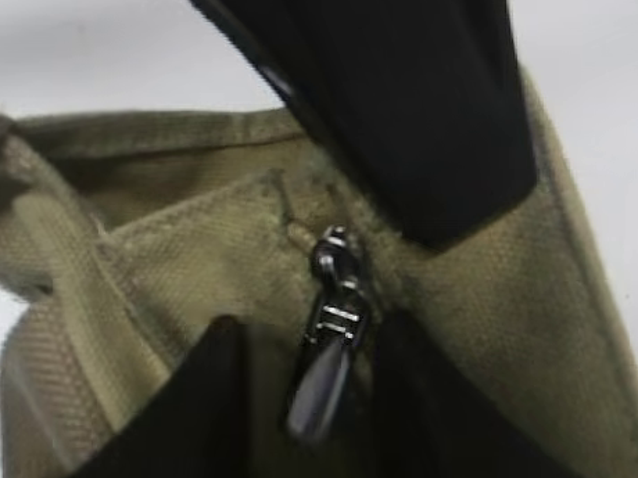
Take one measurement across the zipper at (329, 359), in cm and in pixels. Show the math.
Physical size ≈ 3.6 cm
Opposite edges: (317, 443), (349, 232)
Size in the image = sqrt((349 - 317)^2 + (443 - 232)^2) = 213 px
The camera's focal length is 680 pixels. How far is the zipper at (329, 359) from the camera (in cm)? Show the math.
Depth = focal length * physical size / size in the image = 680 * 3.6 / 213 = 11.5 cm
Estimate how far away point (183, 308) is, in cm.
11.5
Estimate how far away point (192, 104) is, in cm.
34.4
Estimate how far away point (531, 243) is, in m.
0.112
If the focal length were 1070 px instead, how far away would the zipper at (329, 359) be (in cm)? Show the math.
Depth = focal length * physical size / size in the image = 1070 * 3.6 / 213 = 18.1 cm
